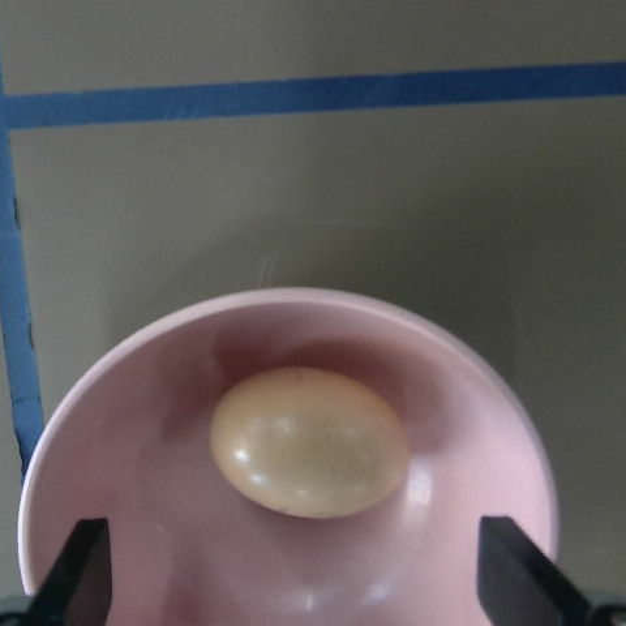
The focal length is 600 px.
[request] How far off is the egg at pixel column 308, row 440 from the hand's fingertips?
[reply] My estimate: 2.4 cm.
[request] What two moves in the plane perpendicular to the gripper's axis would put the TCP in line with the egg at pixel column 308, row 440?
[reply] You'd move 0.5 cm to the right and 2.2 cm up.
